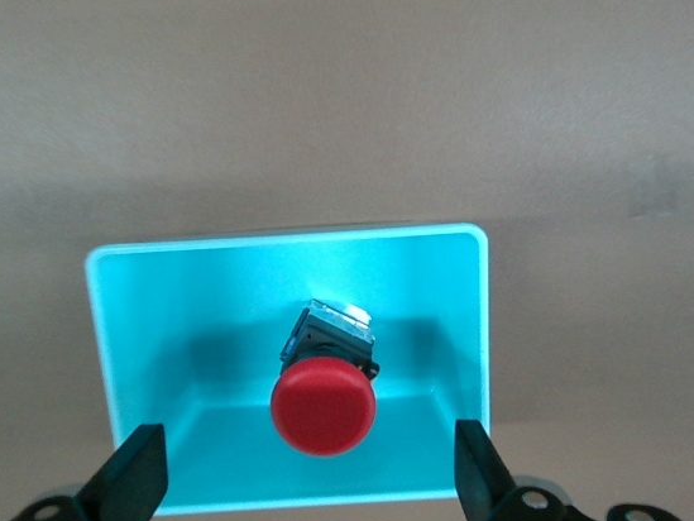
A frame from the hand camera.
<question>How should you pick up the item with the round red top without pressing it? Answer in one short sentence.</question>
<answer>Grip it from the sides rather than pushing down on the red cap.</answer>
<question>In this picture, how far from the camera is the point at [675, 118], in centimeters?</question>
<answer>23.4 centimeters</answer>
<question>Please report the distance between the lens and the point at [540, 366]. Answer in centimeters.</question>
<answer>25.8 centimeters</answer>
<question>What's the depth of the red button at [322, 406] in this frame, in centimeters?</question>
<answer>17.3 centimeters</answer>
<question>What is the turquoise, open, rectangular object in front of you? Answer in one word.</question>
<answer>Bin</answer>
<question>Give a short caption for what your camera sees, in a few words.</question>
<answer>Red push button in a turquoise bin</answer>
